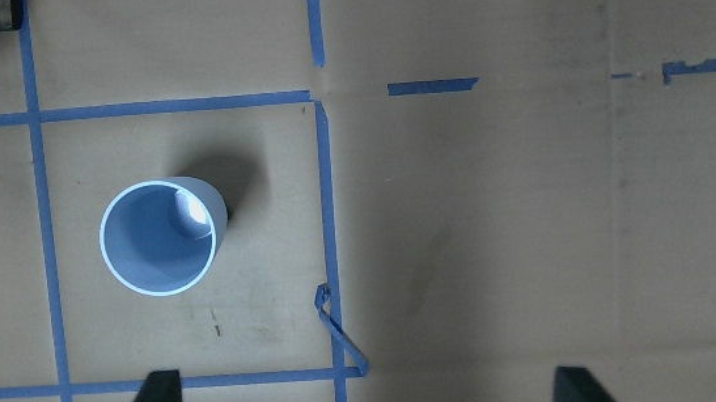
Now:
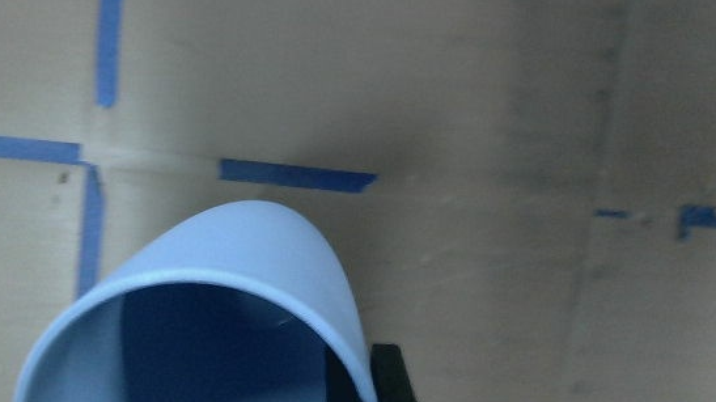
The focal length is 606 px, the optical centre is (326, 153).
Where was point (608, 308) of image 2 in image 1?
[630, 133]
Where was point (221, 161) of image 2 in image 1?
[388, 85]
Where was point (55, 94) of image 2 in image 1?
[293, 65]
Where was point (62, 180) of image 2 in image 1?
[303, 111]
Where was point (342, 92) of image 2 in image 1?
[450, 34]
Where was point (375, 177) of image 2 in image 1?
[478, 79]
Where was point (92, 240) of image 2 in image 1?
[323, 143]
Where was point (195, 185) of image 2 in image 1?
[376, 101]
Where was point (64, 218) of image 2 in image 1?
[307, 133]
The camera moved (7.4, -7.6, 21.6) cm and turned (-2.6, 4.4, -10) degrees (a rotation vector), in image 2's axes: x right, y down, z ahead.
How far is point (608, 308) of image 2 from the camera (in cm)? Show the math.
Same point in image 1: (630, 133)
Lens distortion: small
With the camera's turn undone = (630, 133) rotated by (2.6, -4.4, 10) degrees = (575, 154)
Shift in y = 154 - 308 = -154 px
Pixels from centre = 154 - 153 = 1 px
Depth = (focal length × move down - pixels from centre × move ahead) / shift = (606 × (-7.6) - 1 × 21.6) / (-154) = (-4605.6 - 21.6) / (-154) = -4627.2 / (-154) = 30.0 cm
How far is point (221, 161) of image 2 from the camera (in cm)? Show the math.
Same point in image 1: (388, 85)
Lens distortion: small
With the camera's turn undone = (388, 85) rotated by (2.6, -4.4, 10) degrees = (355, 65)
Shift in x = 355 - 221 = 134 px
Pixels from centre = 355 - 326 = 29 px
Depth = (focal length × move right - pixels from centre × move ahead) / shift = (606 × 7.4 - 29 × 21.6) / 134 = (4484.4 - 626.4) / 134 = 3858 / 134 = 28.8 cm
